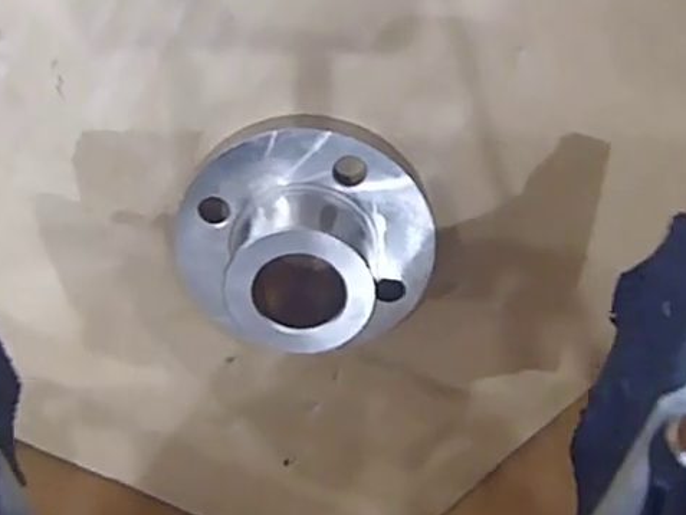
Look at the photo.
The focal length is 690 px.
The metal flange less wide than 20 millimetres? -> no
